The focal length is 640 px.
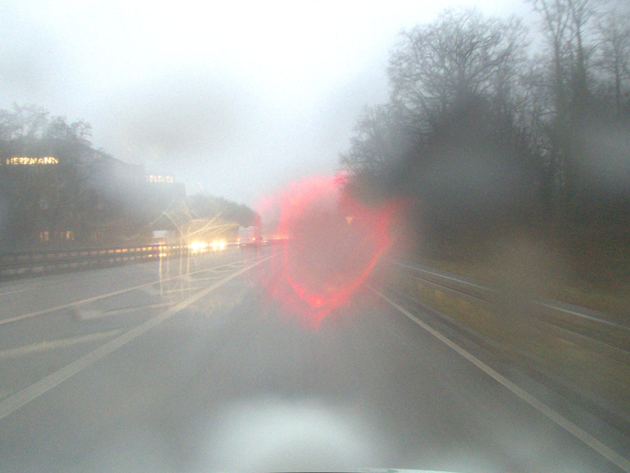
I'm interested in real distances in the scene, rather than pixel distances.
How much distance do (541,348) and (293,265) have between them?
1899 centimetres

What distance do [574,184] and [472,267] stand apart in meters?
20.5

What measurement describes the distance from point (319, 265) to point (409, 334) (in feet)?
54.8

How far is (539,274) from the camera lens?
2443cm

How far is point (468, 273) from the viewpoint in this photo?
1033 inches

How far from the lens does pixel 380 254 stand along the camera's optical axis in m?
48.0

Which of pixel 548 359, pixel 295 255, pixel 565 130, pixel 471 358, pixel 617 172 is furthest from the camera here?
pixel 565 130

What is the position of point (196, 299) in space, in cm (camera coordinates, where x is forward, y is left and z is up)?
(1586, 296, -149)

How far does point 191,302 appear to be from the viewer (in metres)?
15.1

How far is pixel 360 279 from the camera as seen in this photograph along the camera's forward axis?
48253mm

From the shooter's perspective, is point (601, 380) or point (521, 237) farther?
point (521, 237)

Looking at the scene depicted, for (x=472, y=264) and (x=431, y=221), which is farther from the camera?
(x=431, y=221)

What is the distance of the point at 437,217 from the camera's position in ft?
150

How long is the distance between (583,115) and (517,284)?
28.3m

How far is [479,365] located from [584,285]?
43.6 feet

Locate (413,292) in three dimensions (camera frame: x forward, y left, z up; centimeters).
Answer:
(1665, -258, -140)

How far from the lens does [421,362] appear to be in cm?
795

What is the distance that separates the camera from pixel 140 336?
10.1 m

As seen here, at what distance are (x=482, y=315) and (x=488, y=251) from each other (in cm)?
1832

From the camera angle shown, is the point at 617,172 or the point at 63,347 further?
the point at 617,172

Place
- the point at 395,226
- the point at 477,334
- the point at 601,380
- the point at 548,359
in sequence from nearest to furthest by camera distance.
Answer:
the point at 601,380 < the point at 548,359 < the point at 477,334 < the point at 395,226

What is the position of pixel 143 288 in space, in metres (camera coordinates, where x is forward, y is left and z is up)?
(19.24, 5.18, -1.50)

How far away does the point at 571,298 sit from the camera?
16507mm
